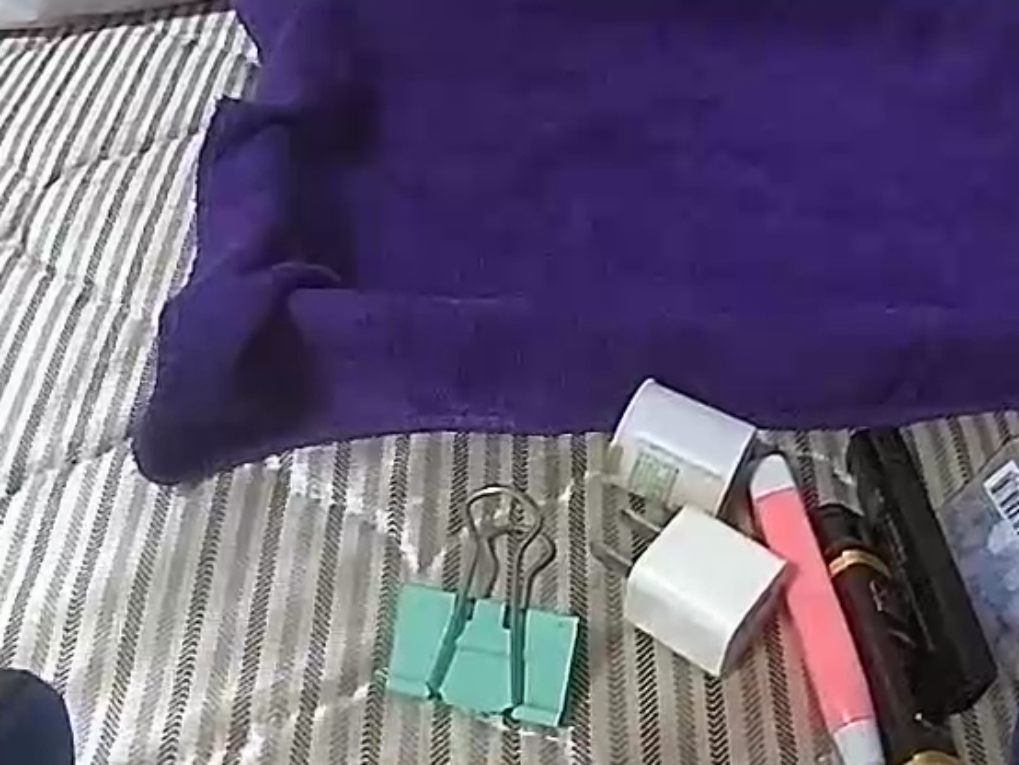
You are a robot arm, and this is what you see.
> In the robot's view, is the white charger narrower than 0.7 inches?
no
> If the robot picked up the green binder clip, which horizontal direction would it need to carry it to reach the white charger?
right
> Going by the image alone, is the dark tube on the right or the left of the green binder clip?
right
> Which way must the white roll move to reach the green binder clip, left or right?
left
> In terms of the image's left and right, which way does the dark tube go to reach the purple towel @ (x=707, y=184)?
left
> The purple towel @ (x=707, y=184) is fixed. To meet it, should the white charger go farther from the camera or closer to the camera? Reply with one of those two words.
farther
